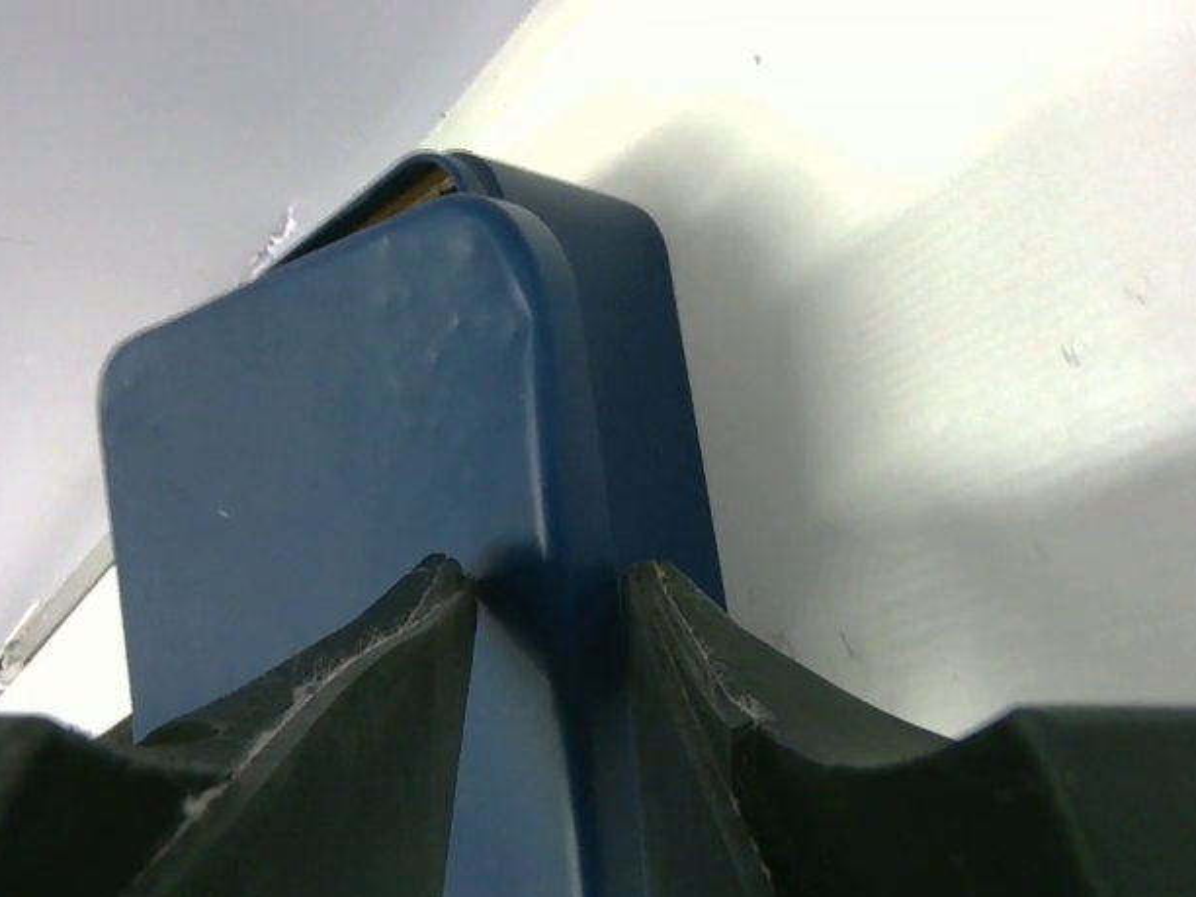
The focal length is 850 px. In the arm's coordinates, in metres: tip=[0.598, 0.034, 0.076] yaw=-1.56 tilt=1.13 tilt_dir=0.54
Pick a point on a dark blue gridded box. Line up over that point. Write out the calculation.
Dark blue gridded box: at (415, 401)
Spot straight below the gripper: (544, 571)
Error right in the image ≈ -0.022 m
Error up in the image ≈ 0.031 m
Image right, in the arm's axes = (cos(yaw), sin(yaw)) = (cos(-1.56), sin(-1.56)) = (0.011, -1.000)
Image up, in the arm's axes = (-sin(yaw), cos(yaw)) = (1.000, 0.011)
Move = error right · image right + error up · image up = -0.022 · (0.011, -1.000) + 0.031 · (1.000, 0.011) = (0.031, 0.022) m
Goal = tip + move = (0.598, 0.034) + (0.031, 0.022) = (0.629, 0.056) m
Distance to move = √(0.031² + 0.022²) = 0.038 m
Lined up to begin with (within 0.02 m)? 0.038 ≥ 0.02, so no
